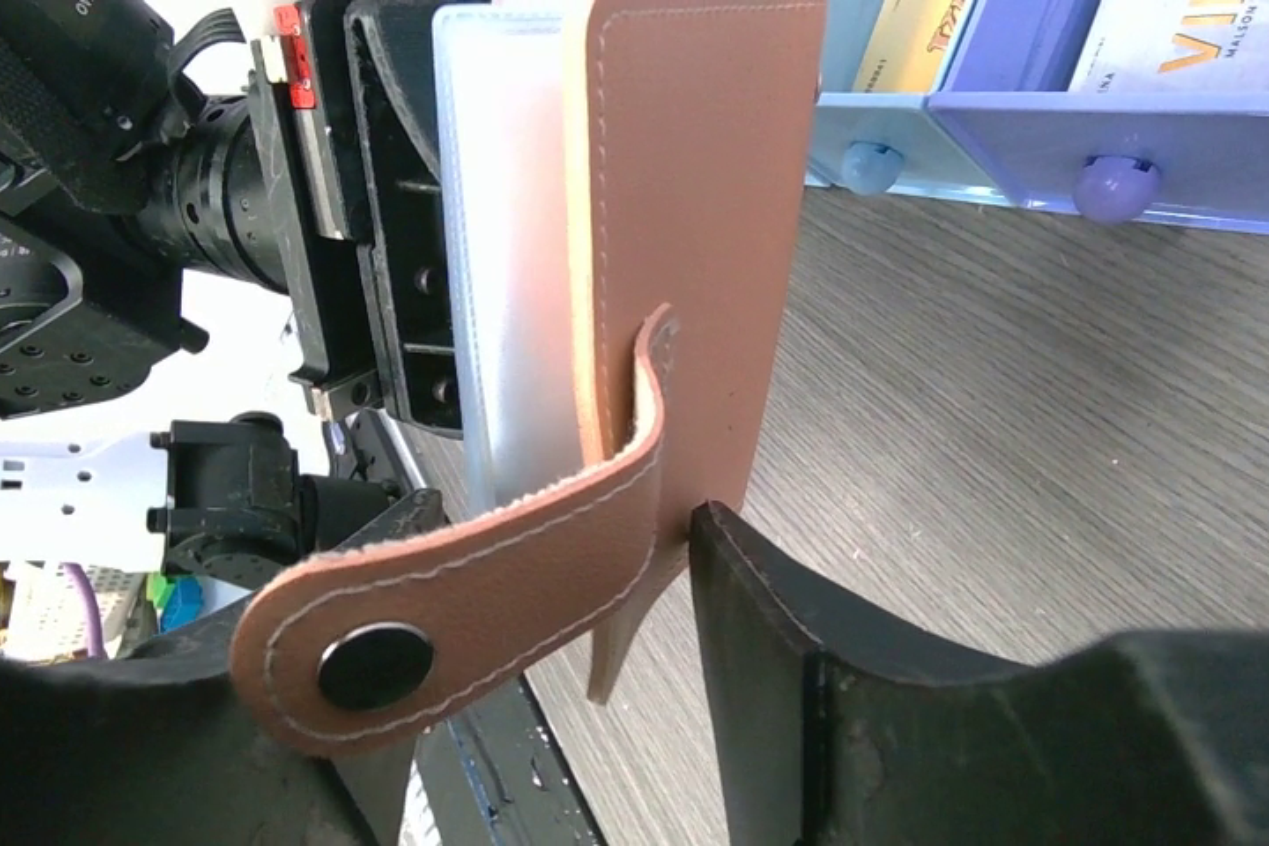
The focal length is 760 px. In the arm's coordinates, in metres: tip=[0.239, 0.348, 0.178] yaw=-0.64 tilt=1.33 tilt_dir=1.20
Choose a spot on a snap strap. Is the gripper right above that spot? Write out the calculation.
Snap strap: at (446, 582)
Going straight down, the gripper lands at: (924, 584)
Gap right in the picture: about 0.045 m, ignoring height (the point only appears left of the landing spot because of the viewpoint)
Gap up in the picture: about -0.023 m
Picture right, in the arm's axes = (cos(yaw), sin(yaw)) = (cos(-0.64), sin(-0.64)) = (0.802, -0.597)
Picture up, in the arm's axes = (-sin(yaw), cos(yaw)) = (0.597, 0.802)
Move = gap right * picture right + gap up * picture up = 0.045 * (0.802, -0.597) + (-0.023) * (0.597, 0.802) = (0.022, -0.045) m
Target = tip + move = (0.239, 0.348) + (0.022, -0.045) = (0.261, 0.303) m
Distance to move = sqrt(0.022^2 + (-0.045)^2) = 0.050 m
Lined up (within 0.02 m)? 0.050 >= 0.02, so no
